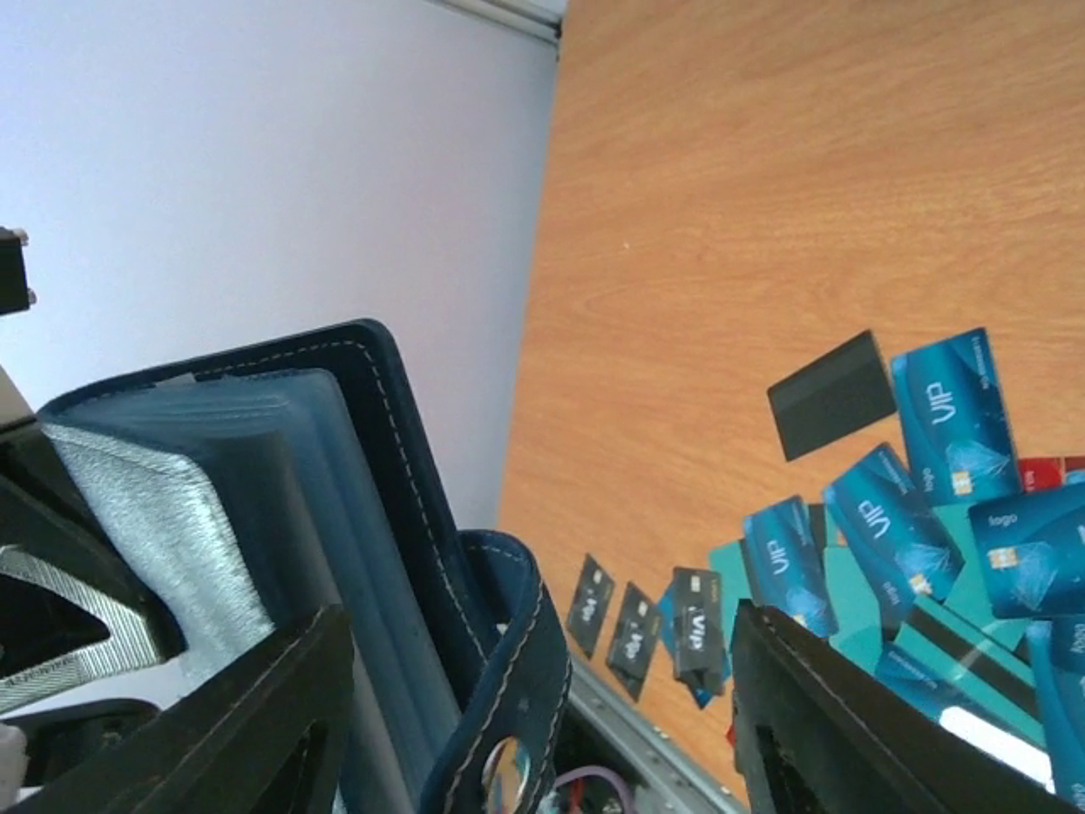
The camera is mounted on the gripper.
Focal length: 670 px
Determine whether the blue chip card at [955, 423] is wider than 6.4 centimetres.
Nope
The blue chip card at [955, 423], length end to end, in centimetres? No need to be exact. Digits only.
8
For the blue chip card at [955, 423] and the black VIP card at [631, 653], which is farther from the camera?
black VIP card
